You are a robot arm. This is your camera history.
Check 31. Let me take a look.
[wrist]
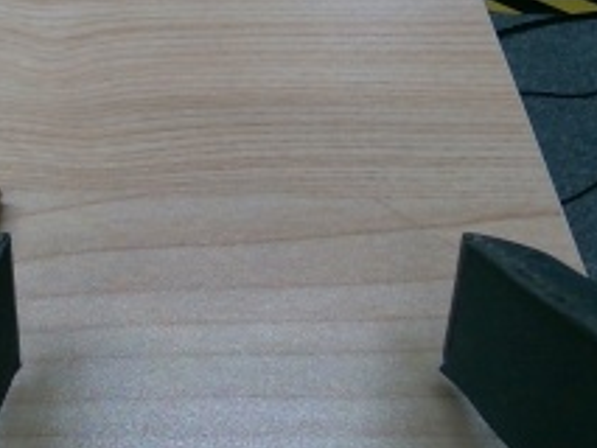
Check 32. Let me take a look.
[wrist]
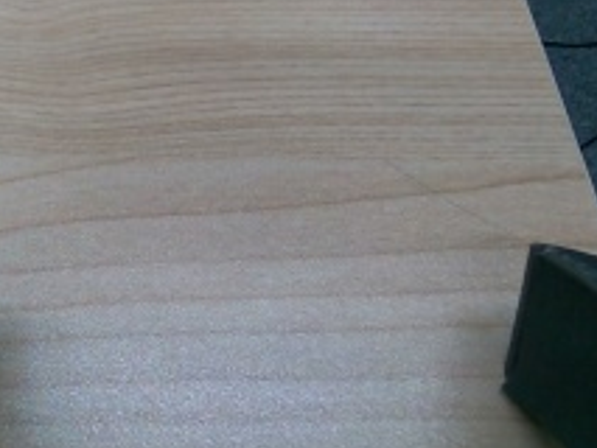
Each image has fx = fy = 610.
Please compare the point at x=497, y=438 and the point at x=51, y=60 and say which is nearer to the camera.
The point at x=497, y=438 is nearer.
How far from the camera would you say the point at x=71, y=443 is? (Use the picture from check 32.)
Depth: 89 mm.
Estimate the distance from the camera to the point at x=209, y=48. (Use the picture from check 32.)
Depth: 132 mm.
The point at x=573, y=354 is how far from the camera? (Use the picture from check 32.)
That's 85 mm.
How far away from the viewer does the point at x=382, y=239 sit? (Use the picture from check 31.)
129 mm or so.
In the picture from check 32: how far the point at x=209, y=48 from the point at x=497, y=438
roughly 92 mm
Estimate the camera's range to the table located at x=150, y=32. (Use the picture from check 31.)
About 153 mm.
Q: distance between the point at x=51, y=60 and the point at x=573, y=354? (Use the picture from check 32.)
It comes to 108 mm.
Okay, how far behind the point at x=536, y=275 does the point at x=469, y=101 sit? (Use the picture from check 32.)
46 mm.
